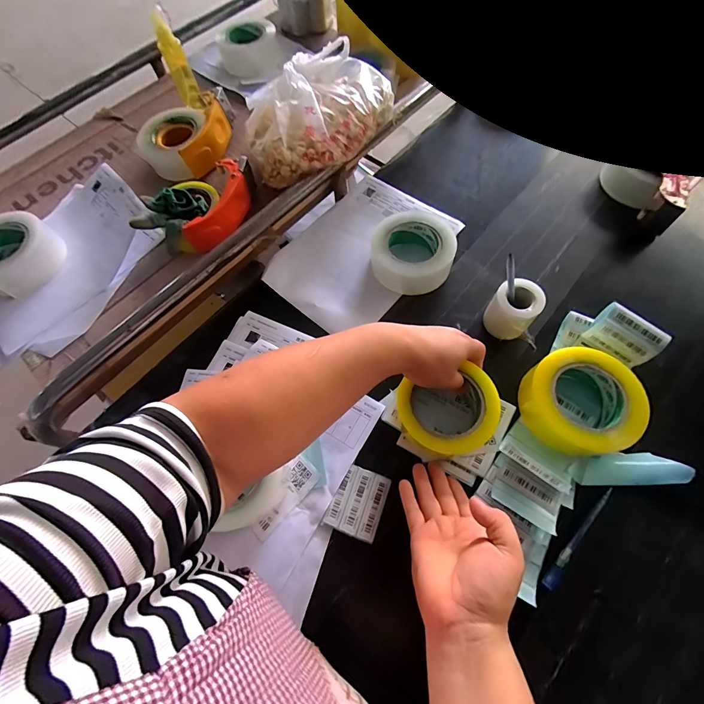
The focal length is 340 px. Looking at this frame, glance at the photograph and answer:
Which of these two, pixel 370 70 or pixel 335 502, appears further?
pixel 370 70

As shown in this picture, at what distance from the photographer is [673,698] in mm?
323

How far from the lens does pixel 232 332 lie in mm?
510

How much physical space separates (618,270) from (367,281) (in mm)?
385

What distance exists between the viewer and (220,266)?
0.514 metres

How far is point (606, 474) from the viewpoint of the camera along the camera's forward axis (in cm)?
39.5

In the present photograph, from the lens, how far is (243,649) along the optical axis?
0.662 ft

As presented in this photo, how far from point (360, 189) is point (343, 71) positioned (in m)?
0.195

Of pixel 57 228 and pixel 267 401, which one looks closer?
pixel 267 401

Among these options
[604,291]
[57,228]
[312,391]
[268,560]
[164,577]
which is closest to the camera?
[164,577]

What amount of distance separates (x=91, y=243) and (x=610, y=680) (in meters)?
0.856

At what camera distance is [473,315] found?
49.9cm

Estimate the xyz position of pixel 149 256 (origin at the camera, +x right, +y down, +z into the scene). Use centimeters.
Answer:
(-32.1, -15.2, 53.7)

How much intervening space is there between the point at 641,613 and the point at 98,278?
796mm

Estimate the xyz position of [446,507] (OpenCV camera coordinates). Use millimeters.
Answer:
(100, 164, 356)

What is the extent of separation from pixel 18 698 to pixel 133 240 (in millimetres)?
514

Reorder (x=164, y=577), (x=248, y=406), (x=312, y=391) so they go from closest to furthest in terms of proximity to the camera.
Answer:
(x=164, y=577) < (x=248, y=406) < (x=312, y=391)

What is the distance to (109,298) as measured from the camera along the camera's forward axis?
50.5cm

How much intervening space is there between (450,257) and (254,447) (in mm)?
381

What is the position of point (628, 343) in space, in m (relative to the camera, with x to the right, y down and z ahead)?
(0.348, -0.010, 0.425)

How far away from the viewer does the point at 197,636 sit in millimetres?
190

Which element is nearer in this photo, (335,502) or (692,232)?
(335,502)

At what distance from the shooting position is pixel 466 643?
0.248 meters
